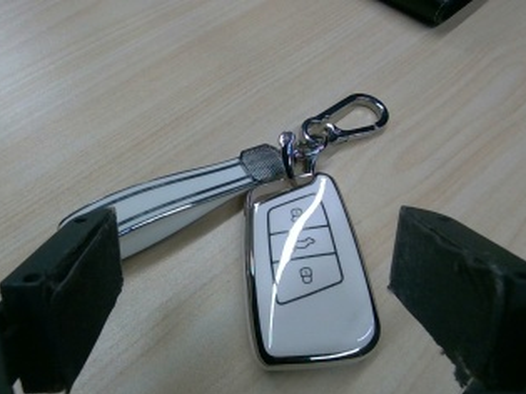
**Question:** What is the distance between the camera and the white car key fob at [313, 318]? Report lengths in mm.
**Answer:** I'd say 112 mm.

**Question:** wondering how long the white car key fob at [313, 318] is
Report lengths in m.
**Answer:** Looks like 0.057 m.

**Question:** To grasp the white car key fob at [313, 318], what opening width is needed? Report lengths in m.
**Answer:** 0.038 m

